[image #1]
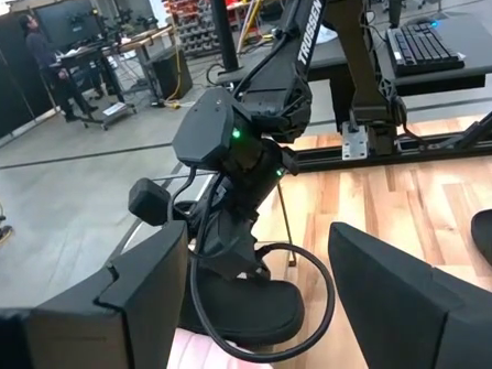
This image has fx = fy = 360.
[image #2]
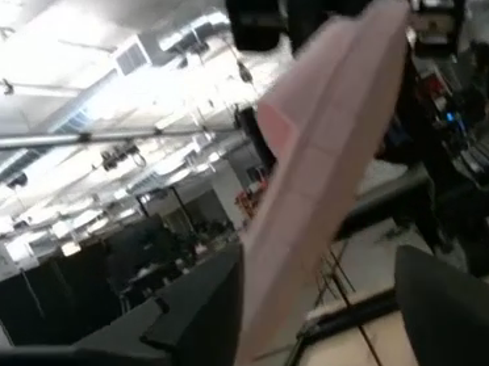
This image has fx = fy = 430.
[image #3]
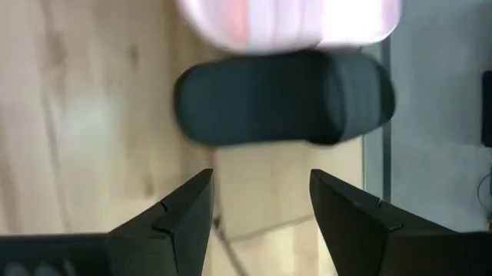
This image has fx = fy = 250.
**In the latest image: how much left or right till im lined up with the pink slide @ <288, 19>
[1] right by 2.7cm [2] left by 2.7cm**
1

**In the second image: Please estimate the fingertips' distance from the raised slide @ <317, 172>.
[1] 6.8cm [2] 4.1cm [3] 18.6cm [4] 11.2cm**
1

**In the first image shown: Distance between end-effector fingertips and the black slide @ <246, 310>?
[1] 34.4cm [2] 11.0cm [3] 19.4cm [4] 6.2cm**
1

